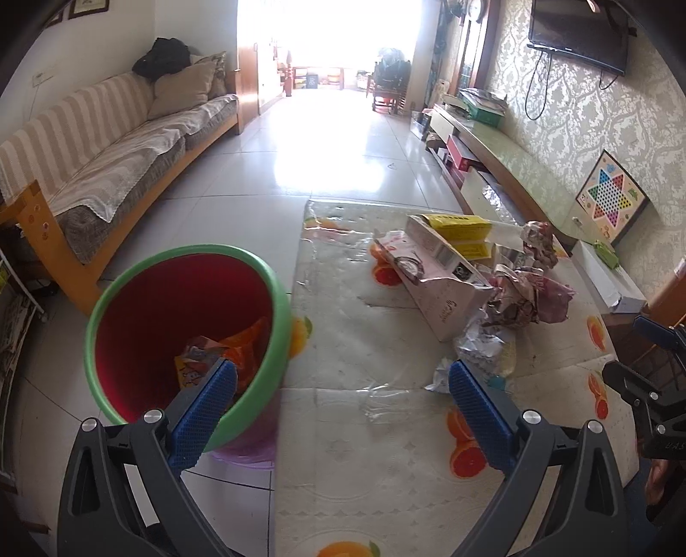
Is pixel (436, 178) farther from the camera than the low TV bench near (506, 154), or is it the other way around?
Pixel (436, 178).
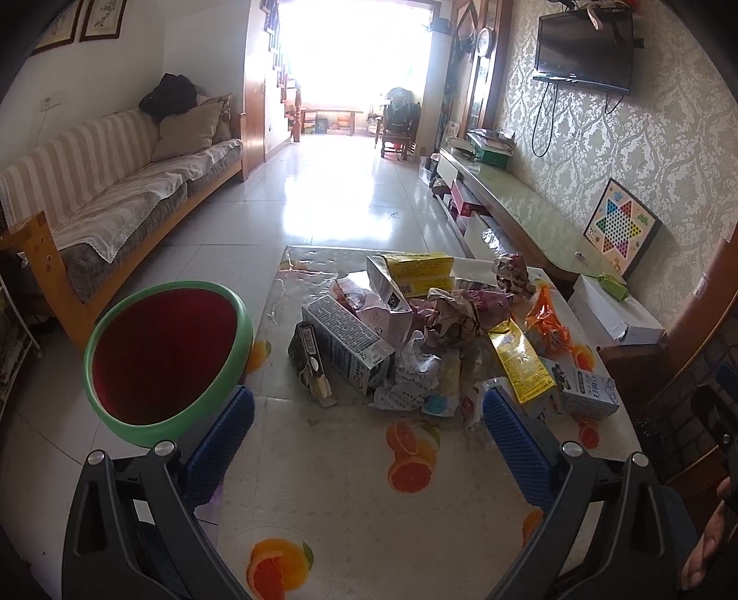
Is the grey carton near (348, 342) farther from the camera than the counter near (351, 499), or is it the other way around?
The grey carton.
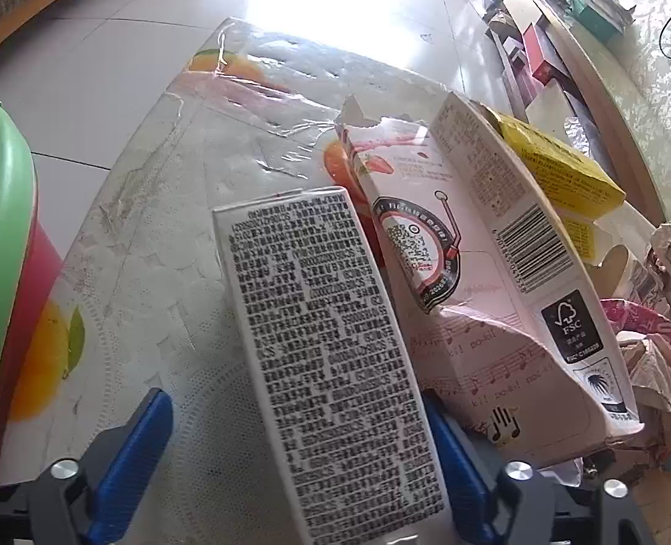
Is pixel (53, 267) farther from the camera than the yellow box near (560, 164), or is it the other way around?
The yellow box near (560, 164).
